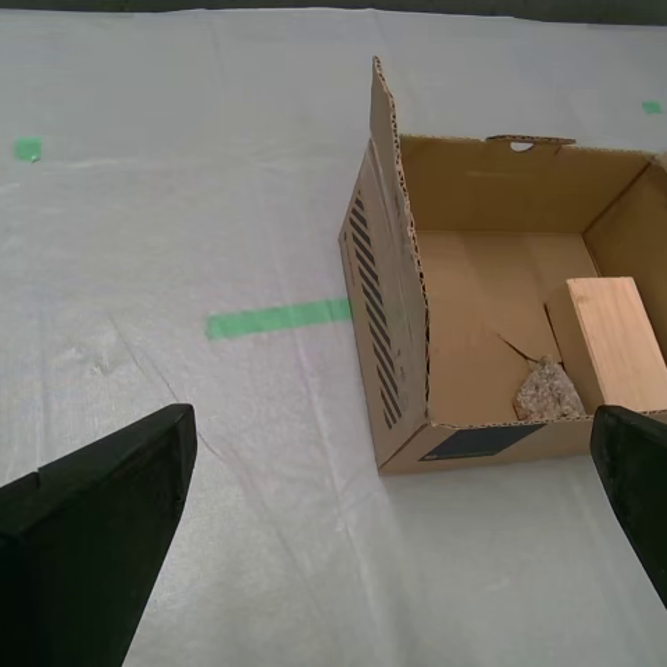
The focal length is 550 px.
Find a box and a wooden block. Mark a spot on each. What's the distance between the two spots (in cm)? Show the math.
Box: pixel (462, 232), depth ≈ 46.8 cm
Wooden block: pixel (610, 350), depth ≈ 39.4 cm
Gap in the image plane ≈ 13.6 cm
Depth gap = 46.8 - 39.4 = 7.4 cm
Total distance = sqrt(gap in the image plane^2 + depth gap^2) = sqrt(13.6^2 + 7.4^2) = 15.5 cm
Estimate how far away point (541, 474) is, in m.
0.387
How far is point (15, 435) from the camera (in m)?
0.331
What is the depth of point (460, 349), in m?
0.416
